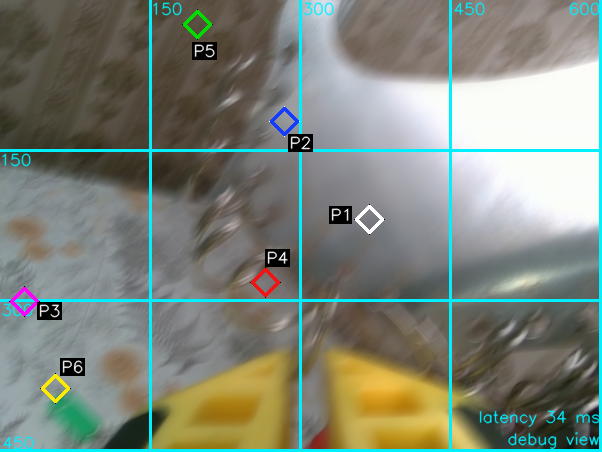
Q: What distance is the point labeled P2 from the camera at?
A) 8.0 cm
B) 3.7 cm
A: A)
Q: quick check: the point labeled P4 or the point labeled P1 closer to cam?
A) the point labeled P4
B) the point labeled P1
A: B)
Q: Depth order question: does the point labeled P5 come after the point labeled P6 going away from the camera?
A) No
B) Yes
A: B)
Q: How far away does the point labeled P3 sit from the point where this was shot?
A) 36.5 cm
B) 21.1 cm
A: A)
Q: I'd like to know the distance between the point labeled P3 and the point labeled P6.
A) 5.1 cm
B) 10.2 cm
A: B)
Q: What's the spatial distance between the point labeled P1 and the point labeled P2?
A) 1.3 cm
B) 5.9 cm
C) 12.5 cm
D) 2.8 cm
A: D)
